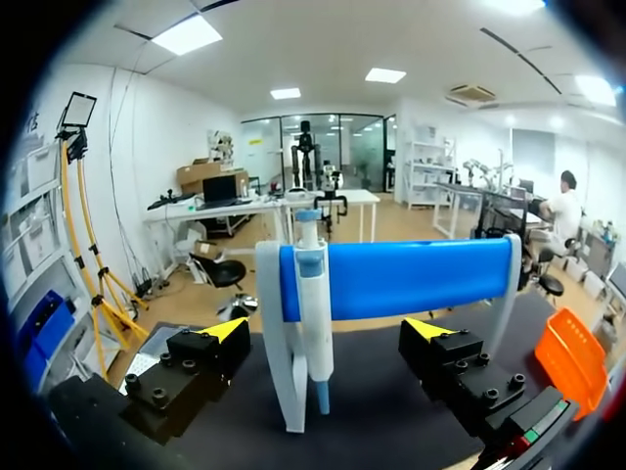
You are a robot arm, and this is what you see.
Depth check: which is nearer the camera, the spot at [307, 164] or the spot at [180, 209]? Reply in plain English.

I'd say the spot at [180, 209].

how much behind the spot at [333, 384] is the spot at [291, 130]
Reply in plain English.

Around 15.2 feet deeper.

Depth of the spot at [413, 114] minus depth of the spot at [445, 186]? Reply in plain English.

Something like 3.4 feet.

